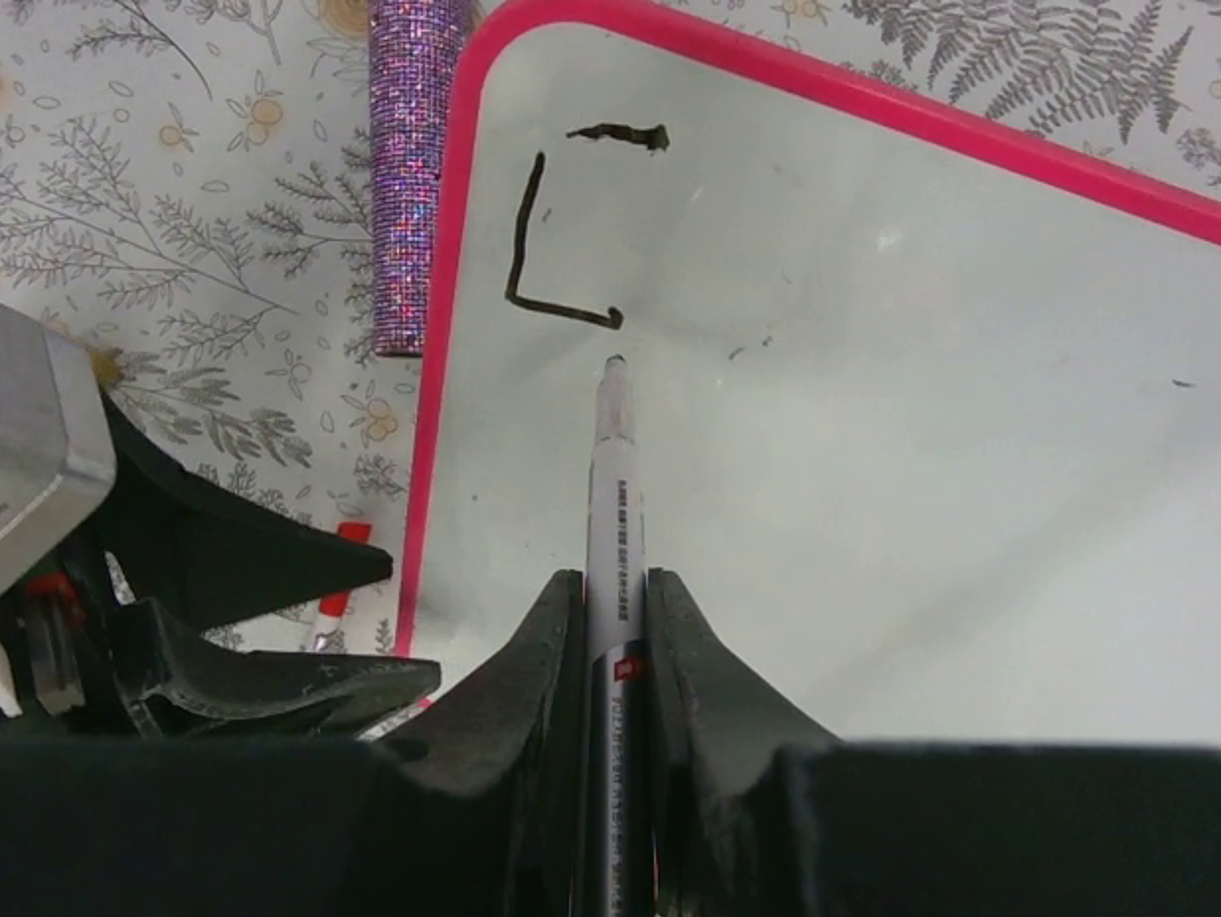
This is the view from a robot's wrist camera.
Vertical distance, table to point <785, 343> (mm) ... 186
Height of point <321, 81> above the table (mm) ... 0
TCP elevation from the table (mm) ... 225
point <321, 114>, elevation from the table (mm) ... 0
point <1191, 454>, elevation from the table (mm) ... 189
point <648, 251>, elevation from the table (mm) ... 193
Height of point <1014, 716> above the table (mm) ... 107
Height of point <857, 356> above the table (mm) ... 188
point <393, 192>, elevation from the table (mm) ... 37
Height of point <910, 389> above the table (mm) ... 185
